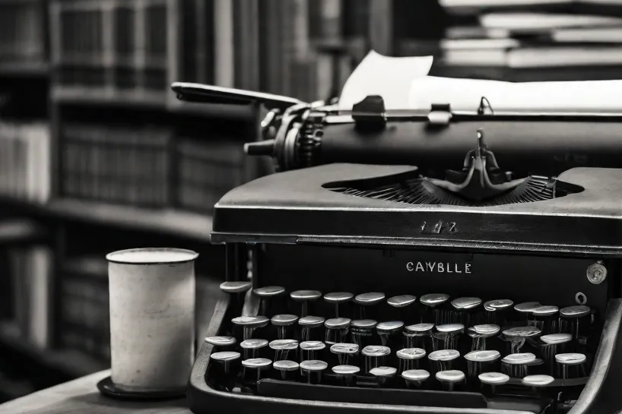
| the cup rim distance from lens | 112.5cm |
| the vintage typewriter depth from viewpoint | 104.0cm |
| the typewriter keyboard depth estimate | 100.5cm |
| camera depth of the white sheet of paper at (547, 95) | 120.0cm |
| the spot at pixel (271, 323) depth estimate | 105.0cm |
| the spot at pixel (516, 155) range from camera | 116.1cm |
